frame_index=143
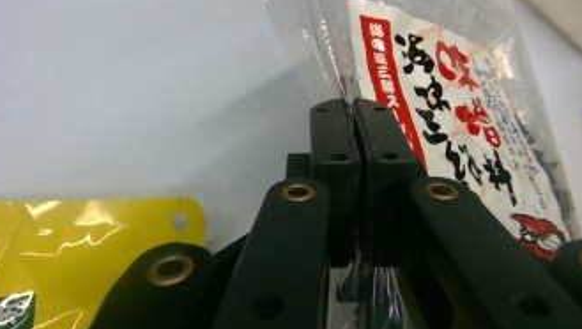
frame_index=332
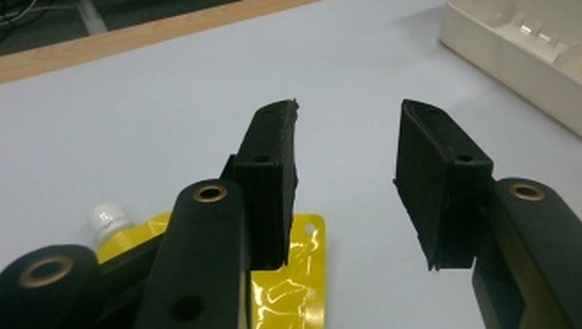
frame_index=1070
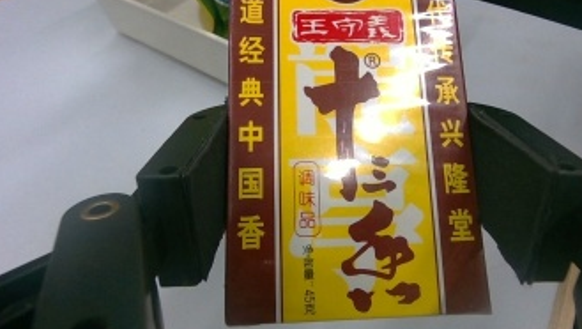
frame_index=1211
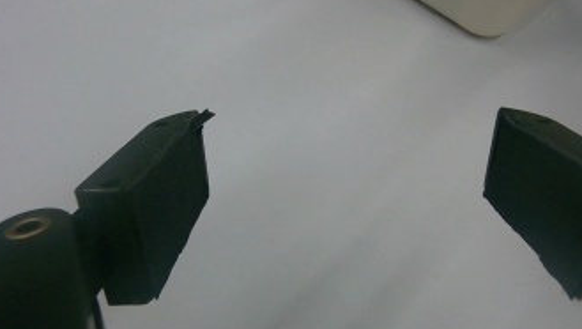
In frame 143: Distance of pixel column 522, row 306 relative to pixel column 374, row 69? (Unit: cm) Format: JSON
{"value_cm": 9.0}
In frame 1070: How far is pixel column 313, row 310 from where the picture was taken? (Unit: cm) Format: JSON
{"value_cm": 7.7}
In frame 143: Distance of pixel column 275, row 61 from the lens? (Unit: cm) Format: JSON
{"value_cm": 21.2}
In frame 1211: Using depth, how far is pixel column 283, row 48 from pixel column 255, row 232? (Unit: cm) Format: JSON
{"value_cm": 14.0}
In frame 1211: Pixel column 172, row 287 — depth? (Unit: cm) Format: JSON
{"value_cm": 18.7}
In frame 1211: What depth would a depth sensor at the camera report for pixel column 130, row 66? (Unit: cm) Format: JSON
{"value_cm": 26.4}
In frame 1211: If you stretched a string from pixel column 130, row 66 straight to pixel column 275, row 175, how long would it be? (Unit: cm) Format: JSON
{"value_cm": 13.0}
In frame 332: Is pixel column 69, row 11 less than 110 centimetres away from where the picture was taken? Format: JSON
{"value": false}
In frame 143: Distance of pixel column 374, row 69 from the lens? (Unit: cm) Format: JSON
{"value_cm": 12.5}
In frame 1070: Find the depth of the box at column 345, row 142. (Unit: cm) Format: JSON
{"value_cm": 8.2}
